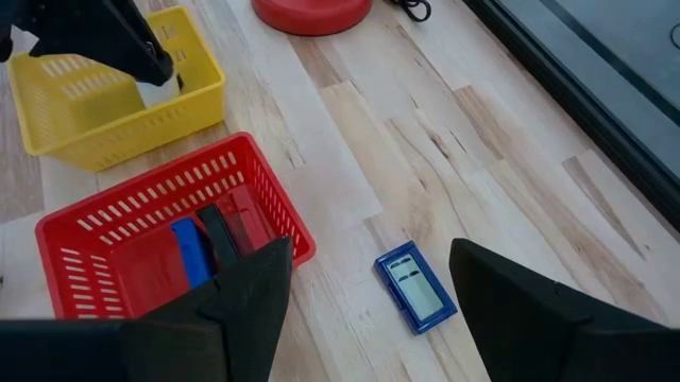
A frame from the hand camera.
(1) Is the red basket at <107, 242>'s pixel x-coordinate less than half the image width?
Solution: yes
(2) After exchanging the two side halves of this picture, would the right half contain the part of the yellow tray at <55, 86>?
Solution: yes
